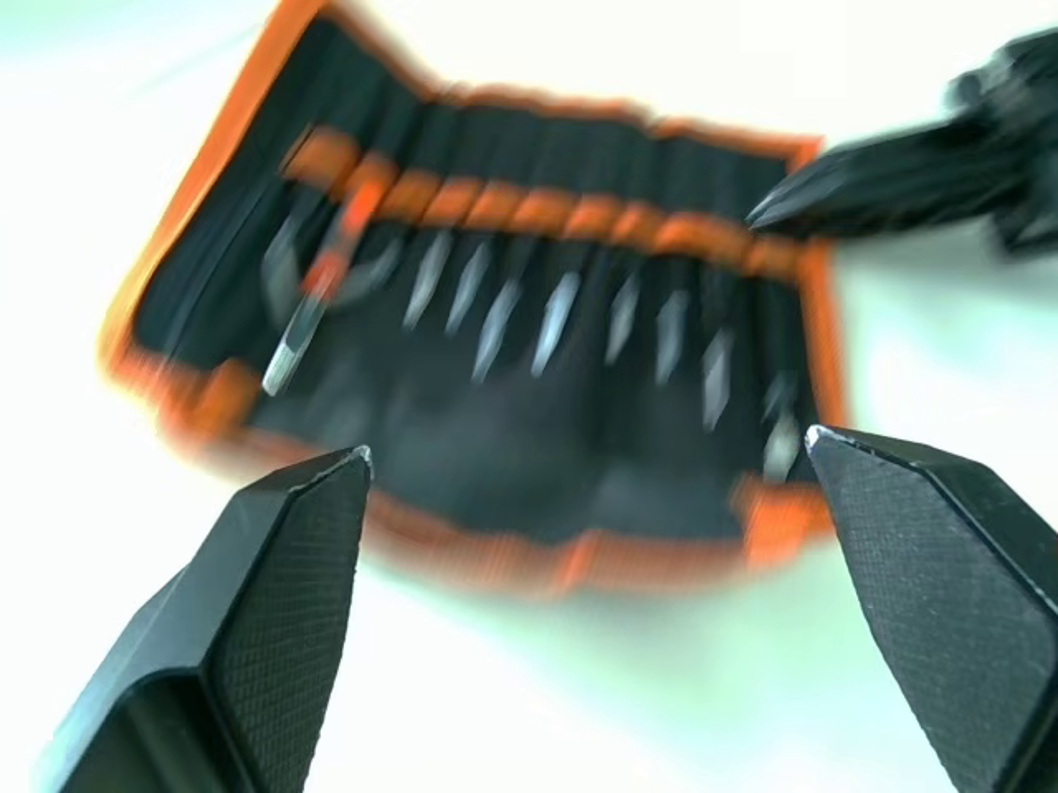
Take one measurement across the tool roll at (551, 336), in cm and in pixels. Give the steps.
Physical span ≈ 21.2 cm
Opposite edges: (159, 224), (843, 420)
Span in the image = √((843 − 159)² + (420 − 224)²) = 712 px
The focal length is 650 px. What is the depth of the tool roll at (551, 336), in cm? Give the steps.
Depth = focal length × physical span / span in the image = 650 × 21.2 / 712 = 19.4 cm
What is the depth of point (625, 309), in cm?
20.1
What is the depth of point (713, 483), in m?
0.17
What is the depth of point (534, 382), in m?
0.18
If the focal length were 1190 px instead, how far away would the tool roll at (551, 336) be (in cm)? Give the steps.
Depth = focal length × physical span / span in the image = 1190 × 21.2 / 712 = 35.4 cm
